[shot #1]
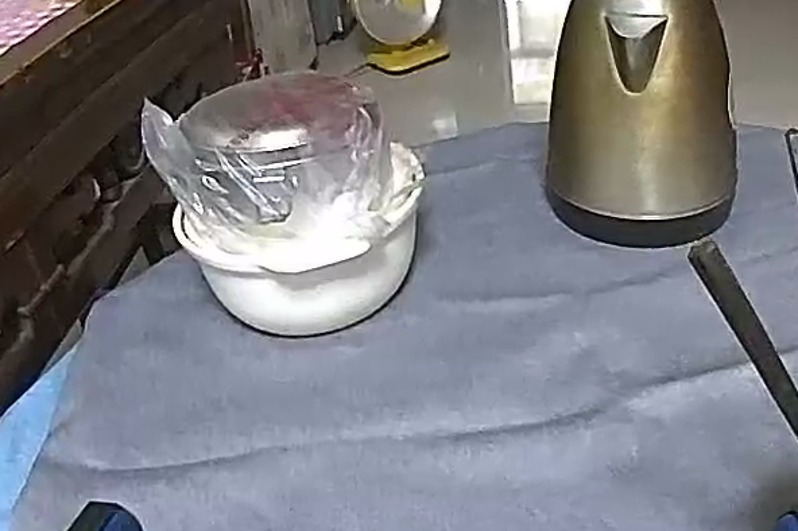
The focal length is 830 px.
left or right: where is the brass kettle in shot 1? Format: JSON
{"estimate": "right"}
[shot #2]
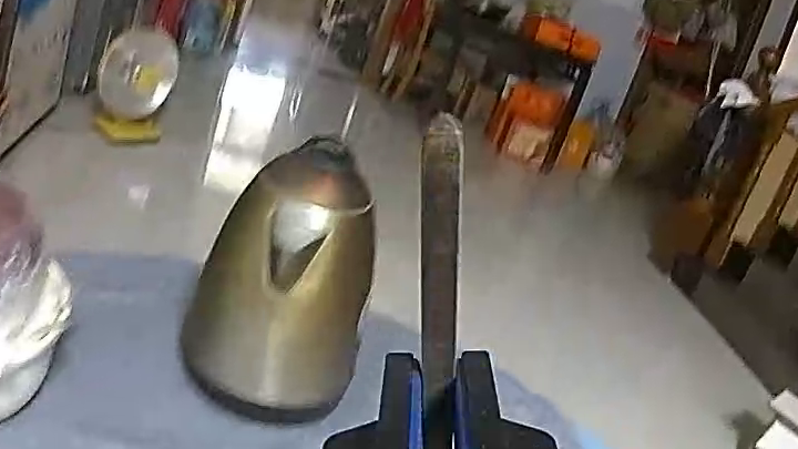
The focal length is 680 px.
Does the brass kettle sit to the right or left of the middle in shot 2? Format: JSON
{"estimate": "left"}
